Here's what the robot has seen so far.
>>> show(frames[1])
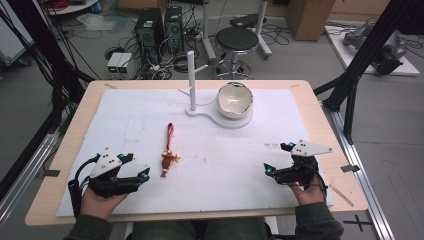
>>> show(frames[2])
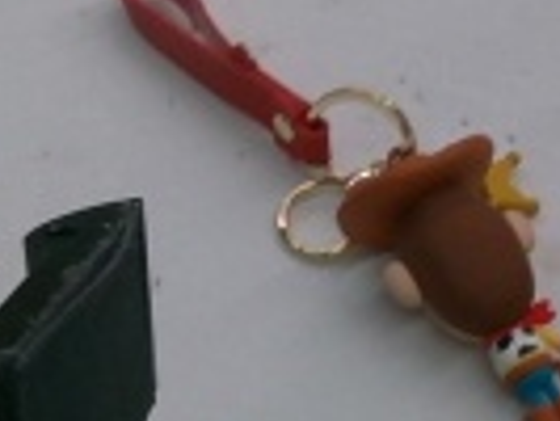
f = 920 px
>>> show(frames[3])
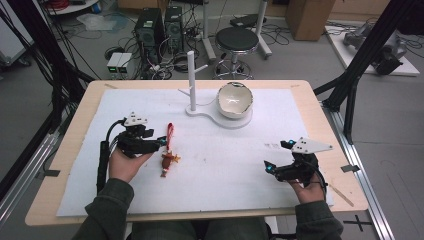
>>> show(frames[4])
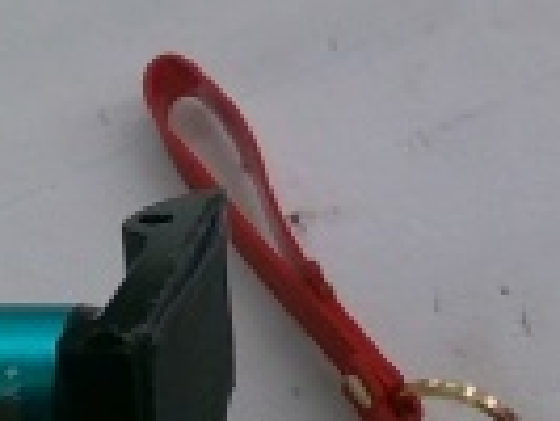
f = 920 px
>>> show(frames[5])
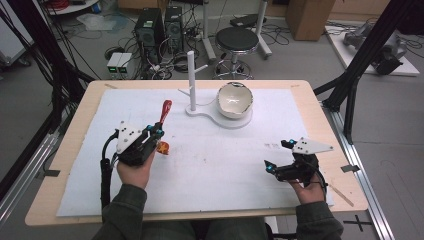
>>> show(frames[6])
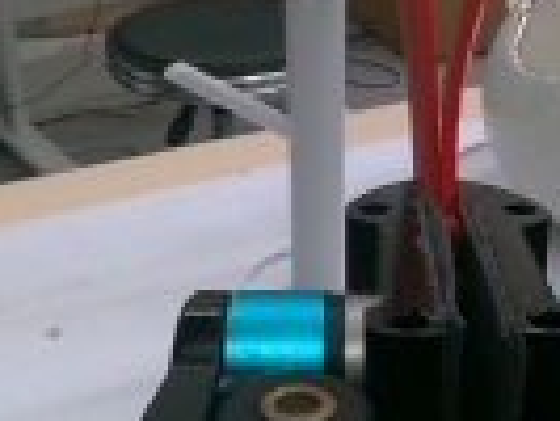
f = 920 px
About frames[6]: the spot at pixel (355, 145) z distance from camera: 522 mm.
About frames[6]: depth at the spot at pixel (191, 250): 410 mm.
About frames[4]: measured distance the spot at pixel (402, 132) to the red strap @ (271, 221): 45 mm.
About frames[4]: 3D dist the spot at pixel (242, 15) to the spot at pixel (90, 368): 194 mm.
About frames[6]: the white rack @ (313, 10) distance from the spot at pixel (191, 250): 150 mm.
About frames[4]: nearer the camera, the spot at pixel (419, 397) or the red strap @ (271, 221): The spot at pixel (419, 397).
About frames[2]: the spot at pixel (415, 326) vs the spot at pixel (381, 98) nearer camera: The spot at pixel (415, 326).
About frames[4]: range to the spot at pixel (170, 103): 234 mm.
